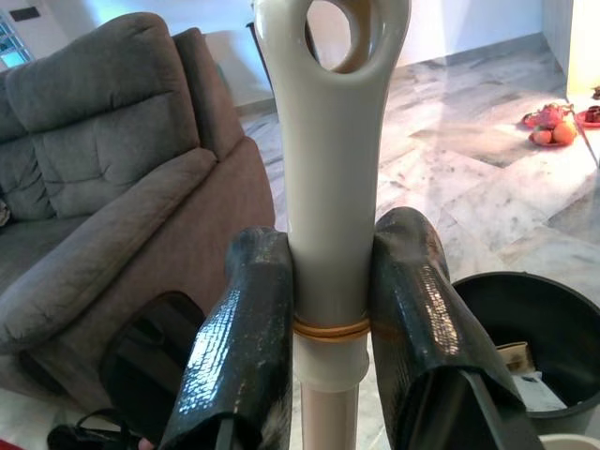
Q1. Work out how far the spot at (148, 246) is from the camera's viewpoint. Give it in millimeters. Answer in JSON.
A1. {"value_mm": 915}

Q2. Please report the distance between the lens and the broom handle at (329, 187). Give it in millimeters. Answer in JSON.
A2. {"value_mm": 76}

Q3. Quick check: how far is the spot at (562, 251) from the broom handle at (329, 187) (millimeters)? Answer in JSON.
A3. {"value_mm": 1223}

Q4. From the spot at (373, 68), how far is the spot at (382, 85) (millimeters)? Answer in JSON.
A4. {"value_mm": 4}

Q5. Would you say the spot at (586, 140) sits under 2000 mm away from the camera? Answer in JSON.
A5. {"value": true}

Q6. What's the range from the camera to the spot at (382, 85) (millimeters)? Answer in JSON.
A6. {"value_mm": 71}

